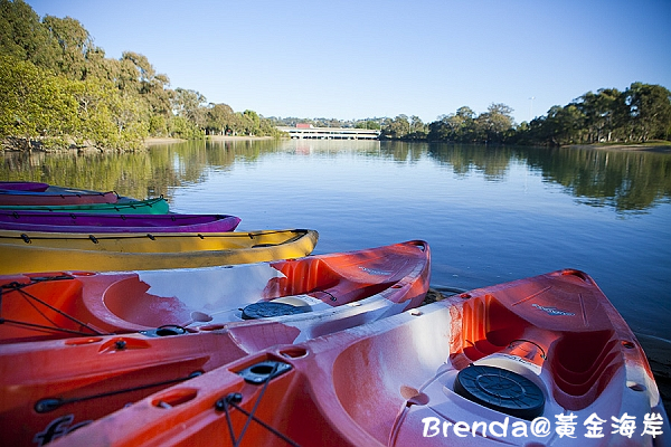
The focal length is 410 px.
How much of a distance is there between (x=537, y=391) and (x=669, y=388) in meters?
2.09

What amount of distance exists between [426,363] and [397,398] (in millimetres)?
494

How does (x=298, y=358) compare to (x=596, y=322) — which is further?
(x=596, y=322)

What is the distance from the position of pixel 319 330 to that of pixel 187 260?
2.51 meters

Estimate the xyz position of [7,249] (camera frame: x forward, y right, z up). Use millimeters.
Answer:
(4184, -3335, -267)

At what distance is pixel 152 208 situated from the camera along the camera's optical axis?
27.4 feet

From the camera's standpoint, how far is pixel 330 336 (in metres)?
2.52

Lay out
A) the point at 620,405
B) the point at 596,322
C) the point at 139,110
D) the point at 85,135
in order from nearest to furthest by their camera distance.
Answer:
the point at 620,405 → the point at 596,322 → the point at 85,135 → the point at 139,110

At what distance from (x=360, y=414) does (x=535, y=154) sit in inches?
2026

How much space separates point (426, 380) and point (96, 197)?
8311mm

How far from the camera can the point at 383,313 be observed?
3.82 metres

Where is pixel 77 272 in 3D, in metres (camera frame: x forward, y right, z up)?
(3.58, -2.24, -0.42)

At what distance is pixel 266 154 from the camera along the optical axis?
135ft

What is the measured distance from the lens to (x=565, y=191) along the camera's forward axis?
17.2m

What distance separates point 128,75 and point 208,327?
5517 centimetres

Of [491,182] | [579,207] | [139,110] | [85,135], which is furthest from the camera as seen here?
[139,110]

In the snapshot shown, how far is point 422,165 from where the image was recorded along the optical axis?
29453mm

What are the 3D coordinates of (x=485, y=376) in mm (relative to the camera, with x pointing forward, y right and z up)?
(2936, 1072, -1088)

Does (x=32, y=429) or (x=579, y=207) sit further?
(x=579, y=207)

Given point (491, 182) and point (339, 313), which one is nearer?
point (339, 313)

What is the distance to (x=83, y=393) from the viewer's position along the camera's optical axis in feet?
6.98

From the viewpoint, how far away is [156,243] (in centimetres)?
570

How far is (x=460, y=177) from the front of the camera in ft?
72.7
